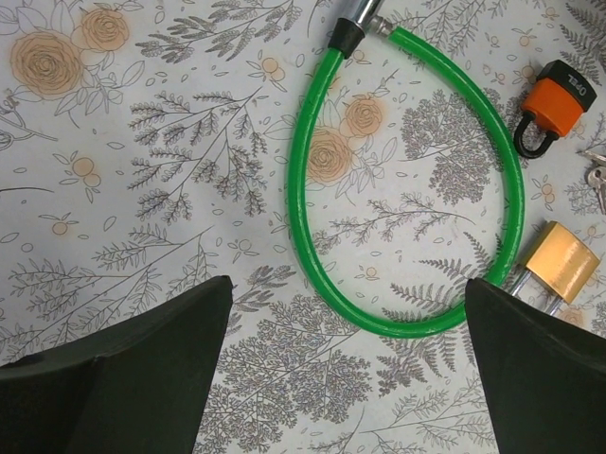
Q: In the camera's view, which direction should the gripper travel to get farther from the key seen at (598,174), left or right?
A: left
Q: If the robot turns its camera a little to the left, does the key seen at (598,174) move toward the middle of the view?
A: no
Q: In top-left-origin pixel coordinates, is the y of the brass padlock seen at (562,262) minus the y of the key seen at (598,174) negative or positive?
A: positive
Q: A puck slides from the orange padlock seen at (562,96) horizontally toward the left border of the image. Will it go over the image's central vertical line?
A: yes
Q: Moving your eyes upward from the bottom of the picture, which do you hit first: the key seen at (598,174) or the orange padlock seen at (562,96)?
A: the key
